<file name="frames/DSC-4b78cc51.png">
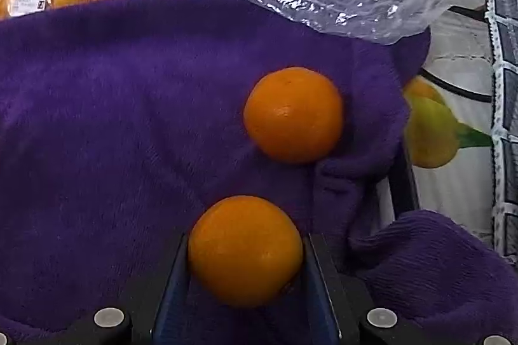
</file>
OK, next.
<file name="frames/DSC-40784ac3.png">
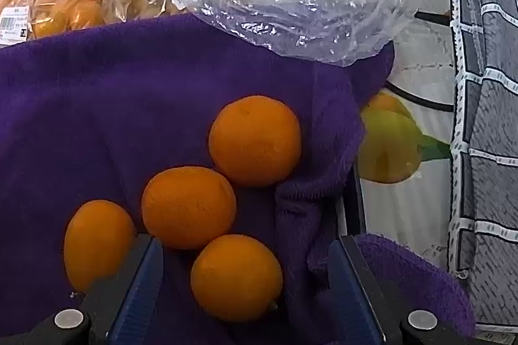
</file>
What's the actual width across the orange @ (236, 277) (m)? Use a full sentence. To grasp the orange @ (236, 277), the gripper must open about 0.03 metres.
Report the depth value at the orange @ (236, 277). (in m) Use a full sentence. The depth of the orange @ (236, 277) is 0.13 metres.
